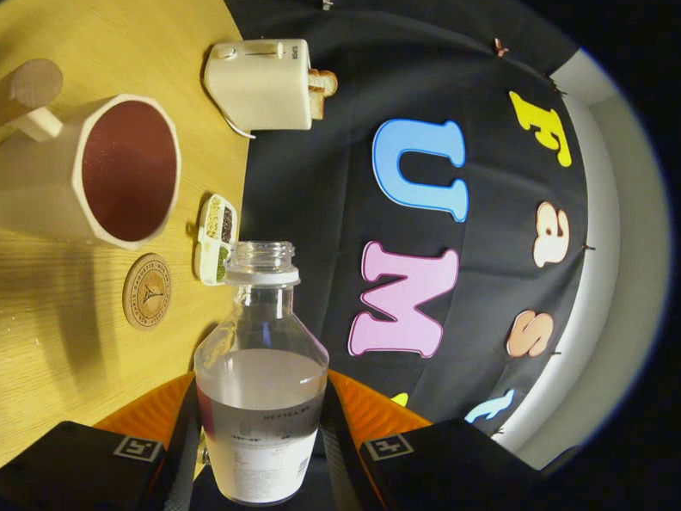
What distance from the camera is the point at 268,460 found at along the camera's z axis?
0.303 ft

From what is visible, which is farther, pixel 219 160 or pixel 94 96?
pixel 219 160

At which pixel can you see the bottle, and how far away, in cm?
[260, 382], 9.3 cm

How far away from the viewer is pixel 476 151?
2.522 ft

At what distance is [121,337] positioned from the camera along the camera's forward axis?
17.8 centimetres

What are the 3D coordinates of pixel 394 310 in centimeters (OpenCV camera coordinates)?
(15.5, 17.1, 76.8)

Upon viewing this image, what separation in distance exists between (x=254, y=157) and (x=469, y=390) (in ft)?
3.73

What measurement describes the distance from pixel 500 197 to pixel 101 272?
3.208ft

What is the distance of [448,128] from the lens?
751 millimetres

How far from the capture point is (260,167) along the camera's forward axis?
691 mm

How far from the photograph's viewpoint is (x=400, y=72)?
71.8 cm

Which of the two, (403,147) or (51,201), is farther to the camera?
(403,147)

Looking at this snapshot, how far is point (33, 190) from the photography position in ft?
0.18

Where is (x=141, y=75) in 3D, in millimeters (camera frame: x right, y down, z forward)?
(-184, -219, 176)

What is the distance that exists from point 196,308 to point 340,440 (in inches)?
12.40

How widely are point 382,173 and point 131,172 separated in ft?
2.27

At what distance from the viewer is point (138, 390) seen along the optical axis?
19.1 centimetres

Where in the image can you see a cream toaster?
(263, 83)

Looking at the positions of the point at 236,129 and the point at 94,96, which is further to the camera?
the point at 236,129
